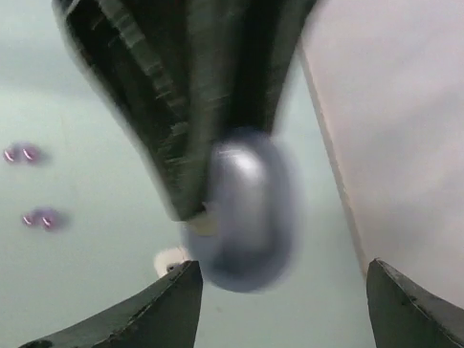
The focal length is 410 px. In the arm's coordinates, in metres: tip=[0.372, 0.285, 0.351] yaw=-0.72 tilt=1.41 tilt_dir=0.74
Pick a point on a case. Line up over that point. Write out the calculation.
Case: pixel (245, 211)
Where the gripper would land: (284, 269)
Offset right in the picture ≈ -0.022 m
Offset up in the picture ≈ 0.013 m
Picture right, in the arm's axes = (cos(yaw), sin(yaw)) = (cos(-0.72), sin(-0.72)) = (0.752, -0.659)
Picture up, in the arm's axes = (-sin(yaw), cos(yaw)) = (0.659, 0.752)
Move = offset right × picture right + offset up × picture up = -0.022 × (0.752, -0.659) + 0.013 × (0.659, 0.752) = (-0.008, 0.024) m
Target = tip + move = (0.372, 0.285) + (-0.008, 0.024) = (0.364, 0.309) m
Length of the move = √((-0.008)² + 0.024²) = 0.025 m
Already lined up (within 0.02 m)? 0.025 ≥ 0.02, so no
